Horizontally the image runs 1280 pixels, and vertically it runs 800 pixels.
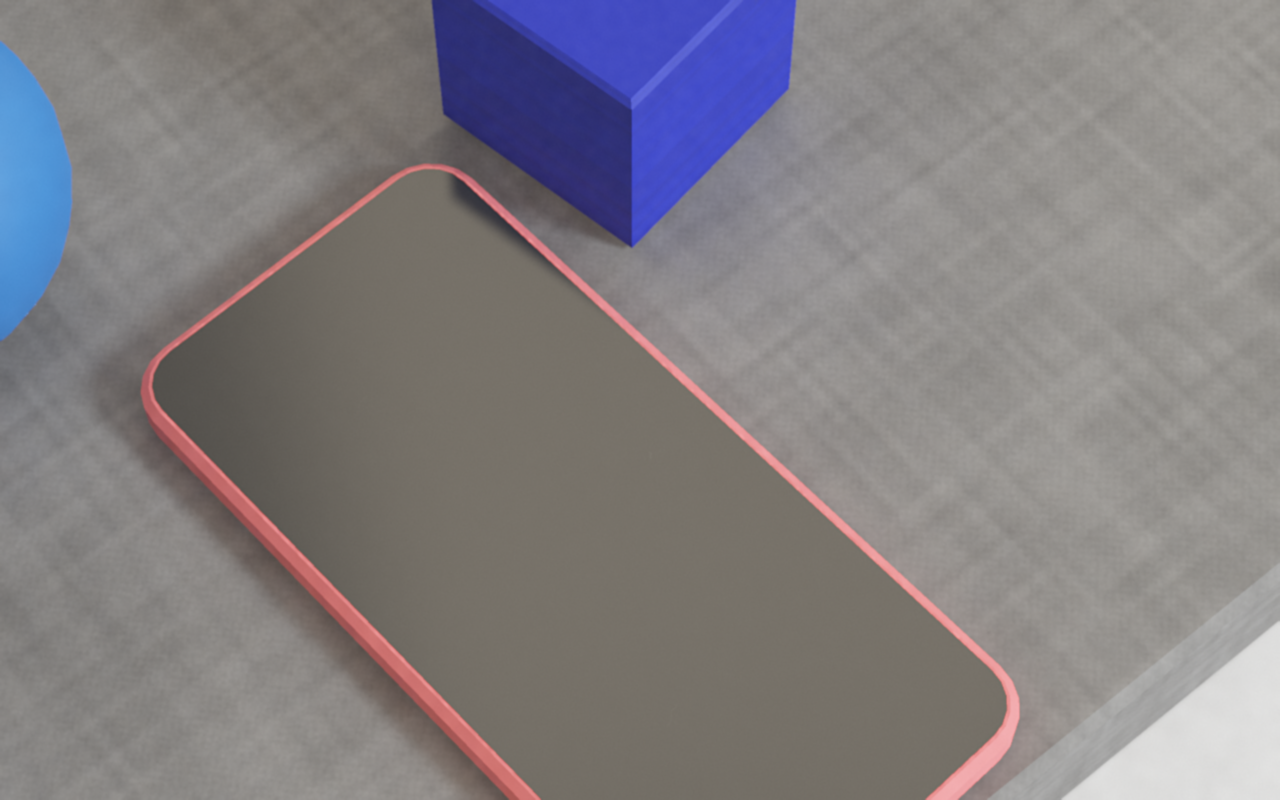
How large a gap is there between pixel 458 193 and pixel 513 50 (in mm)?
32

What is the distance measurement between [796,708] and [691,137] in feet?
0.336

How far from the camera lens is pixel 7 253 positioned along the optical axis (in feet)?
1.442

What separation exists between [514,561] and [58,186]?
95 mm

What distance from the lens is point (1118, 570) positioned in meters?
0.458

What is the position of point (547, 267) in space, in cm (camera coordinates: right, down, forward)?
(-1.6, -2.2, 47.6)

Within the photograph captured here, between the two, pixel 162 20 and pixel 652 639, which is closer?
pixel 652 639

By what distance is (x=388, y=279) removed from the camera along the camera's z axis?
47.5 cm

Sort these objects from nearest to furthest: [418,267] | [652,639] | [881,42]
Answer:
[652,639] < [418,267] < [881,42]

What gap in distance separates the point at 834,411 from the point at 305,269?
0.093 metres

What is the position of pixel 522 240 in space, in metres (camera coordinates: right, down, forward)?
(-0.020, -0.027, 0.478)

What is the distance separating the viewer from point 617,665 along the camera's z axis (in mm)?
440

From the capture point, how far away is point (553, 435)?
0.460m

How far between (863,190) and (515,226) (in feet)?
0.205

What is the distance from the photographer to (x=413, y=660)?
17.35 inches

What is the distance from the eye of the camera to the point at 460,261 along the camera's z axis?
1.563 ft

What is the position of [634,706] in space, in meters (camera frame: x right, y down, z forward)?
(-0.001, 0.048, 0.437)

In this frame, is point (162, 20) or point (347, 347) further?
point (162, 20)

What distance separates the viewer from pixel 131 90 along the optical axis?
1.651 feet

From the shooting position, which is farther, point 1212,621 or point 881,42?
point 881,42

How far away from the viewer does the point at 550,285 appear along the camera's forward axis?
0.474 metres

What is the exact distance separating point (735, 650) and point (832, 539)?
25mm

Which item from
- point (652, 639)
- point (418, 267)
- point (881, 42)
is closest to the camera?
point (652, 639)
